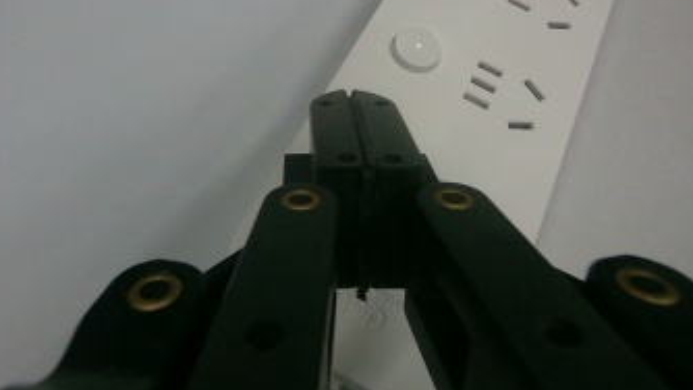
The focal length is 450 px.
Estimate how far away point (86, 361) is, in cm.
5.0
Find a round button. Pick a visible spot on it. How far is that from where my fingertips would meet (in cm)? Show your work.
Where the fingertips would meet: pixel (357, 157), depth ≈ 11.2 cm
Round button: pixel (416, 48), depth ≈ 13.3 cm
Ahead = object depth - fingertip depth = 13.3 - 11.2 = 2.1 cm
Right of the fingertips ≈ 1.9 cm
Down from the fingertips ≈ -3.2 cm
Straight-line distance = √(ahead² + right² + down²) = √(2.1² + 1.9² + (-3.2)²) = 4.3 cm
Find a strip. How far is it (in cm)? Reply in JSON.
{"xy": [488, 57], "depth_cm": 13.6}
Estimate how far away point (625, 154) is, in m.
0.16
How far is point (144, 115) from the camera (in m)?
0.15
